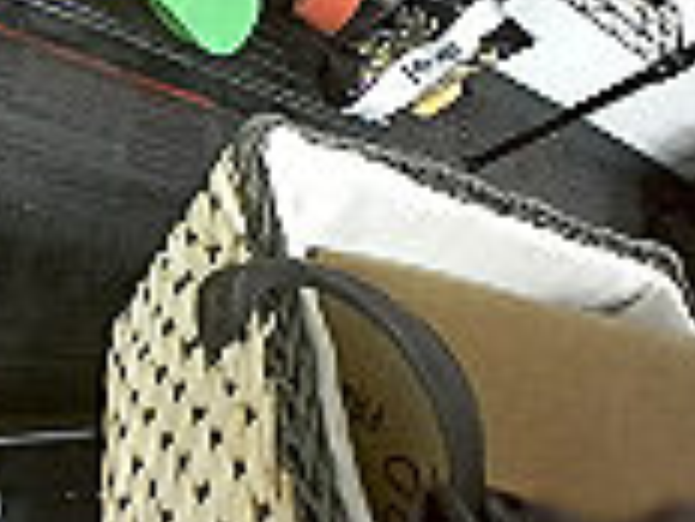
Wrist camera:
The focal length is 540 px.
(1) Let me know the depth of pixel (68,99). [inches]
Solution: 33.0 in.
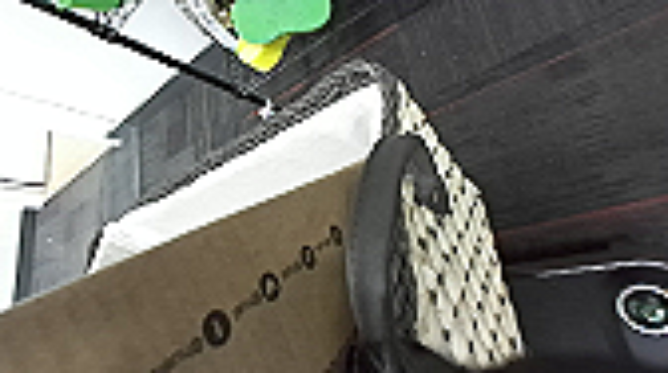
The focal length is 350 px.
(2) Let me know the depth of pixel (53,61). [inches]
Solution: 53.1 in.
